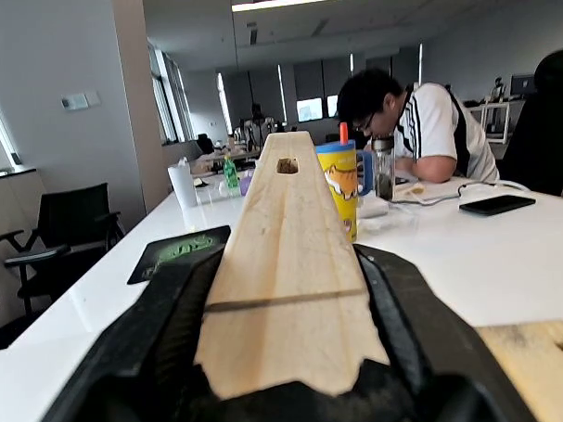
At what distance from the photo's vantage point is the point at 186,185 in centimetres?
117.1

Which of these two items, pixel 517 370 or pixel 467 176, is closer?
pixel 517 370

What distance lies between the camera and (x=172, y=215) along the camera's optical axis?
3.592 feet

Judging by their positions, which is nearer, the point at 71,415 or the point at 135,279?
the point at 71,415

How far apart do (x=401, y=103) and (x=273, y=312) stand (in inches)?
48.83

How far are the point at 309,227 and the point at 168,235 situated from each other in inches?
33.46

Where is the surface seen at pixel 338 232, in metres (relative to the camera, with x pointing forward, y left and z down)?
(0.098, -0.020, 0.008)

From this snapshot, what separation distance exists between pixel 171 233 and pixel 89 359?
35.02 inches

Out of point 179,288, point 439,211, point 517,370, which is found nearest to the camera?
point 179,288

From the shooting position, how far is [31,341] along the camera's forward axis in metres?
0.439

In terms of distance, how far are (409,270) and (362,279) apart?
13 millimetres

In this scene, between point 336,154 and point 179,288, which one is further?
point 336,154

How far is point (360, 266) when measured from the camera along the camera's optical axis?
8.2cm

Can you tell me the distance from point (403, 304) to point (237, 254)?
0.051 m

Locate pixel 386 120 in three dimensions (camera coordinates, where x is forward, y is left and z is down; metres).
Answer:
(1.148, -0.418, -0.359)

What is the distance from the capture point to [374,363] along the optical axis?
0.188 ft

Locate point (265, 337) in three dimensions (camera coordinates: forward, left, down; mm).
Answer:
(64, 4, 30)

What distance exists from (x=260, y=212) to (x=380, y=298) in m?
0.059

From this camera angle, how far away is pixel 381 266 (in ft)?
0.238

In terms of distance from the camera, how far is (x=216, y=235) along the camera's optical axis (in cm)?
80.3

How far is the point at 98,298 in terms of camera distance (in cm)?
54.9

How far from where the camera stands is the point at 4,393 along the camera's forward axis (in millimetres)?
336

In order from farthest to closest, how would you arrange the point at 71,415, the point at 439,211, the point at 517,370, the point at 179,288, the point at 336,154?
the point at 439,211, the point at 336,154, the point at 517,370, the point at 179,288, the point at 71,415
